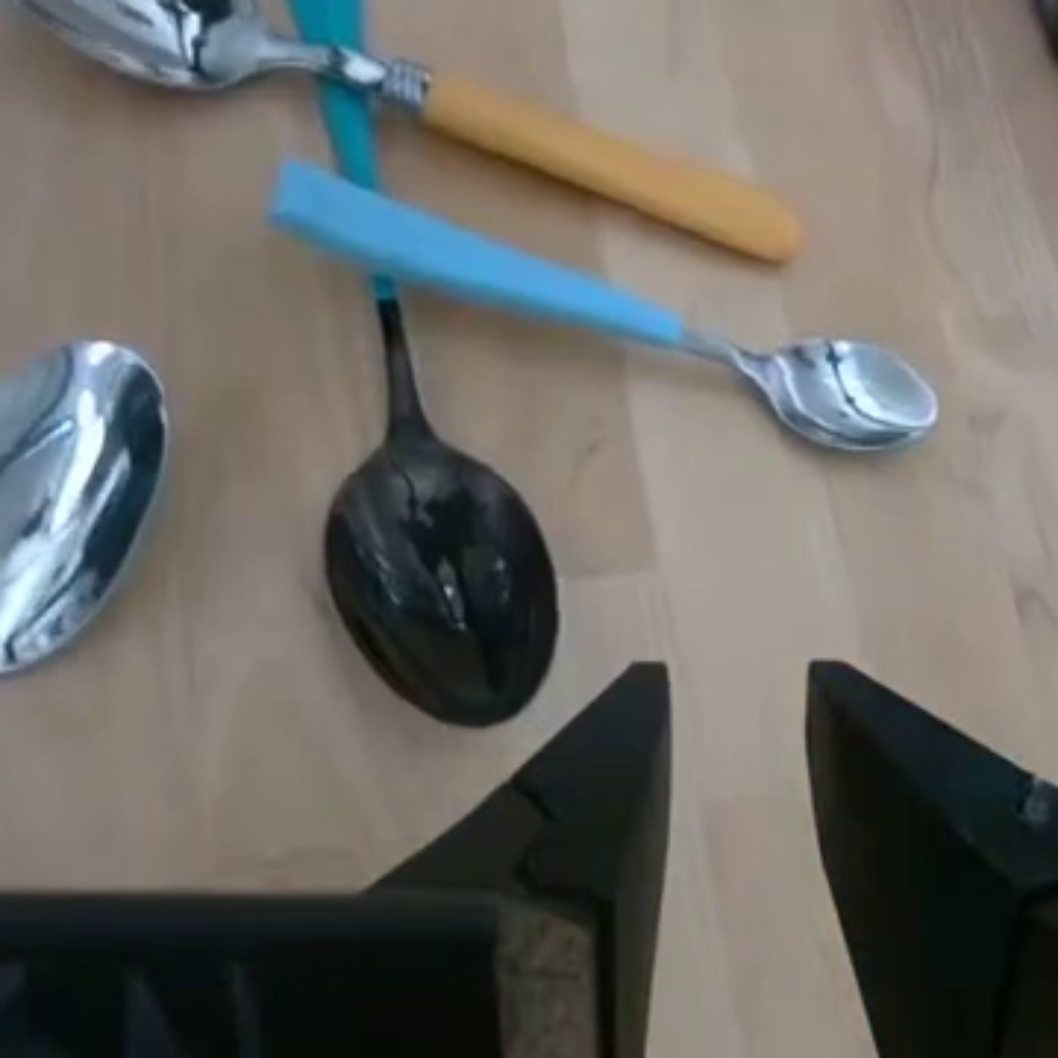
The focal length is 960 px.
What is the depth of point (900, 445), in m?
0.23
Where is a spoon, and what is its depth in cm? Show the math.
Pixel: (850, 395)
Edge pixels: (272, 211), (932, 422)
Size in the image = √((932 - 272)² + (422 - 211)²) = 693 px
Physical size ≈ 15.3 cm
Distance from the camera = focal length × physical size / size in the image = 960 × 15.3 / 693 = 21.2 cm
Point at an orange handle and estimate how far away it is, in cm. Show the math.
Pixel: (680, 192)
Edge pixels: (431, 93), (802, 241)
Size in the image = √((802 - 431)² + (241 - 93)²) = 399 px
Physical size ≈ 9.5 cm
Distance from the camera = focal length × physical size / size in the image = 960 × 9.5 / 399 = 22.9 cm
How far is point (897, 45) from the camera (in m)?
0.28
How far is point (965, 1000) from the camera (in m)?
0.07
